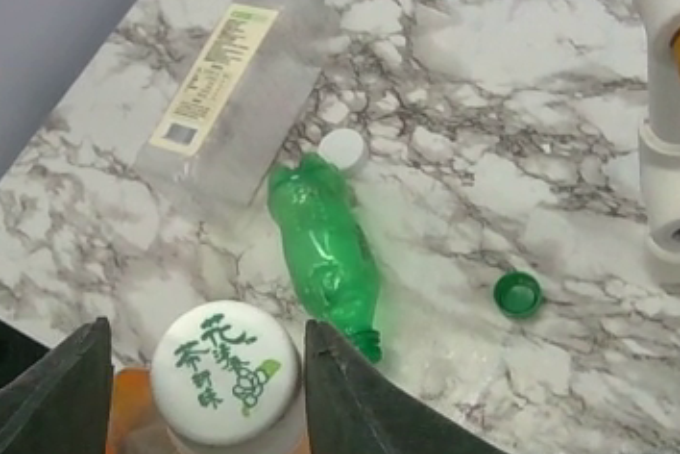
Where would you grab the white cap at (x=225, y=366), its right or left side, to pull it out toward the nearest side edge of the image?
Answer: left
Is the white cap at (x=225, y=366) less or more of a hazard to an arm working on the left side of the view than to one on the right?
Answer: more
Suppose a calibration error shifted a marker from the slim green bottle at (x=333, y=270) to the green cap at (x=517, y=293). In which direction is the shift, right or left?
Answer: right
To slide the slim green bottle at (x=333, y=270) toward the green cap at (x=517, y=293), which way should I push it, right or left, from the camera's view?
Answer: right
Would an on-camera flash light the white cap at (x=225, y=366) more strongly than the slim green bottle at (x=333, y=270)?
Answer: yes
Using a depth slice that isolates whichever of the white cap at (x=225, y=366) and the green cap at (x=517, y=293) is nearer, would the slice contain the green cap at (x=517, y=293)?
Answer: no
